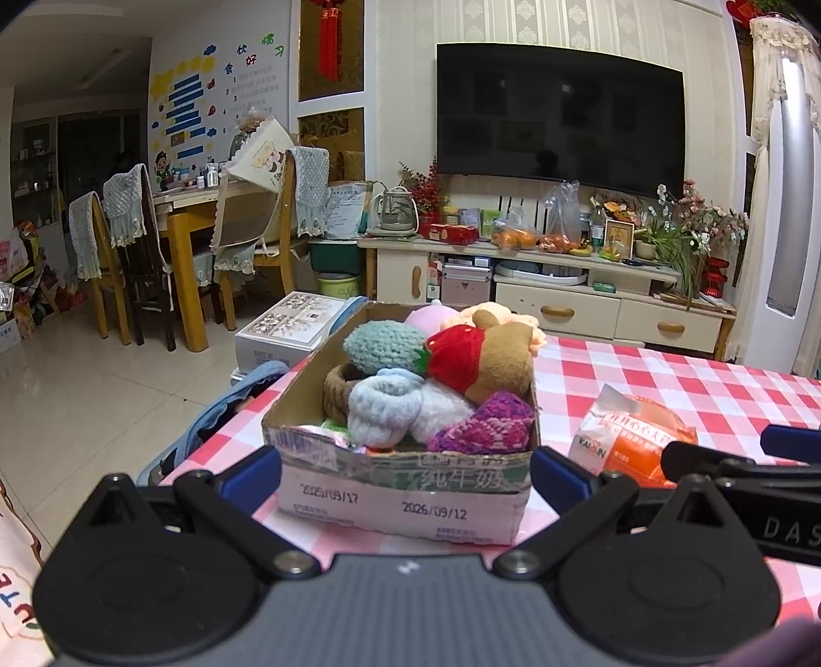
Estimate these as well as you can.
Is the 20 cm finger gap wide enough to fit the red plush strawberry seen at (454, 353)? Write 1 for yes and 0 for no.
1
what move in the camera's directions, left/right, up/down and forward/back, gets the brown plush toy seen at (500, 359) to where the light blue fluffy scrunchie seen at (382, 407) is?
Left by 9.3 cm, down by 3.7 cm and back by 0.9 cm
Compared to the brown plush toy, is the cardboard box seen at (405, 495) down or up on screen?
Down
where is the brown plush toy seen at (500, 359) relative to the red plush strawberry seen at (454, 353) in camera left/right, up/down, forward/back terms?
Right by 3.5 cm, down by 0.5 cm and back by 1.1 cm
